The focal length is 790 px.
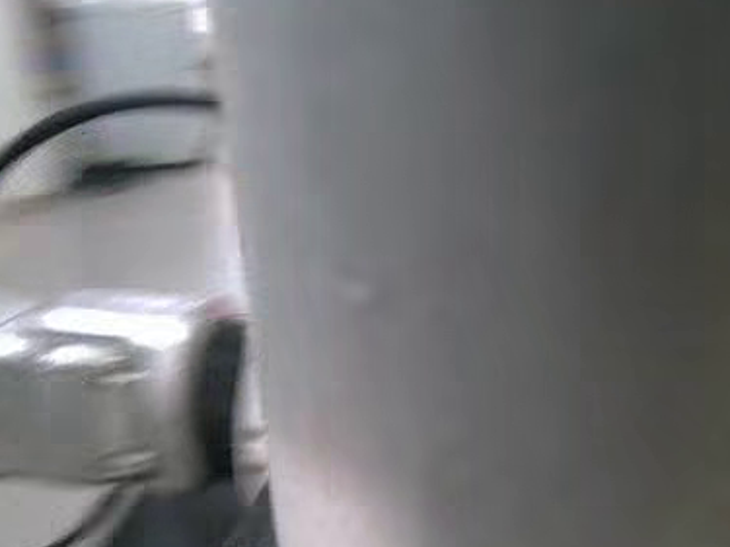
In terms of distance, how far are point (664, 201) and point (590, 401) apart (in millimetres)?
14

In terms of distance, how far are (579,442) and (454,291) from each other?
1.3 cm

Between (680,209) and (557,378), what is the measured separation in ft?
0.043

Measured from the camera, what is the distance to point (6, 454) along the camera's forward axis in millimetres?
257

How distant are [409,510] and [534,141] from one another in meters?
0.028

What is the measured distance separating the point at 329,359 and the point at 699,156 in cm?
2.9

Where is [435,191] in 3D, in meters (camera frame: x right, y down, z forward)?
(0.005, -0.005, 0.052)

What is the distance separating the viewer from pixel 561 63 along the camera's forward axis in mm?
47

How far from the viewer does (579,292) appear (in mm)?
49

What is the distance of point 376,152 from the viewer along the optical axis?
0.175 ft

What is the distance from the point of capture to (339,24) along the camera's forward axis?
5.3 cm

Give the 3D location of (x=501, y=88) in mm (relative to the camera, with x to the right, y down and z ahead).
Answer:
(8, -11, 49)

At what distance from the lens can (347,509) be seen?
0.202 feet

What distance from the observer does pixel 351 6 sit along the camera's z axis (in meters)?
0.053

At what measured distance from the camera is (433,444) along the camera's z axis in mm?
55

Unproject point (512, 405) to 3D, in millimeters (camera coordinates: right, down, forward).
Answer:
(10, 9, 52)

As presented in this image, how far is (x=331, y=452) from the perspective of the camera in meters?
0.062

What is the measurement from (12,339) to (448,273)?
0.772ft
